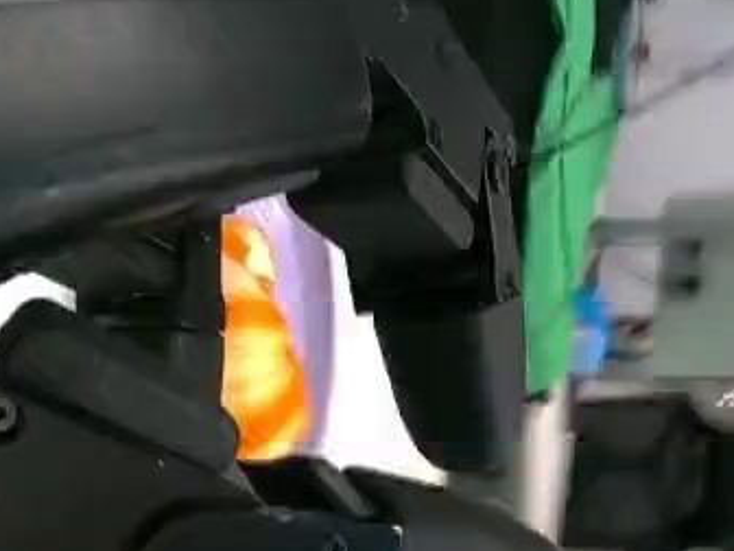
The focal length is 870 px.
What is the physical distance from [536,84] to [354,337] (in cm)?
40.6

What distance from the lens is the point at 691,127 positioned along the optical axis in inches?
85.54

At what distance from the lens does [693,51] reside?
2.080m

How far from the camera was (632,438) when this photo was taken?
2.011 m

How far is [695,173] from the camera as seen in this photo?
2.234 meters

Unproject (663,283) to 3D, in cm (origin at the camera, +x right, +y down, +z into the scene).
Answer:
(52.9, 1.5, 153.5)

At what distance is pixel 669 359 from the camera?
1.389 m

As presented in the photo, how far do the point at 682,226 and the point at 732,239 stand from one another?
90mm

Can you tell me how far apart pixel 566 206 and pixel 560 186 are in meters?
0.051

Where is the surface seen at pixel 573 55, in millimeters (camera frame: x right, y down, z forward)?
(222, -234, 950)

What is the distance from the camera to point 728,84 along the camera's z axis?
2.092 m

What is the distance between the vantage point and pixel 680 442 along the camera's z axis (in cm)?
199.7

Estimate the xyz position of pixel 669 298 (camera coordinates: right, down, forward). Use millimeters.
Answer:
(529, 42, 1500)

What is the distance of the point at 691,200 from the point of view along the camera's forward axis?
5.451ft

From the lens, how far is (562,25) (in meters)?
0.860
